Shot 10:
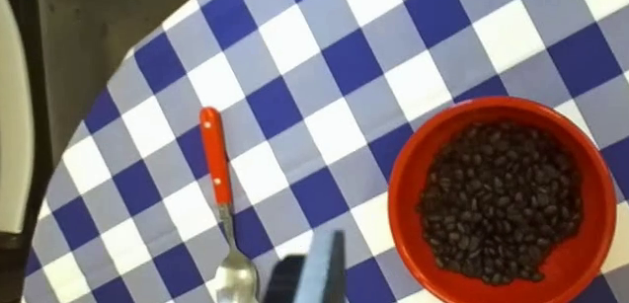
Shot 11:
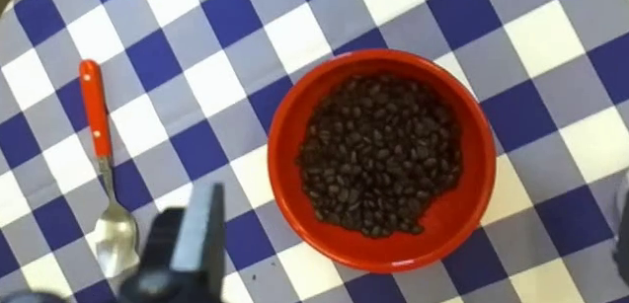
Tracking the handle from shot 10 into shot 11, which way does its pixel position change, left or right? left
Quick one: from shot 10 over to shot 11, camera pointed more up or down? down
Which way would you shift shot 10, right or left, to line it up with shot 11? left
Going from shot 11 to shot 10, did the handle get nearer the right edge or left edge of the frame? right edge
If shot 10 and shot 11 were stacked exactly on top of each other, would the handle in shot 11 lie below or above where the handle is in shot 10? above
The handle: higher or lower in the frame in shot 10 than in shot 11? lower
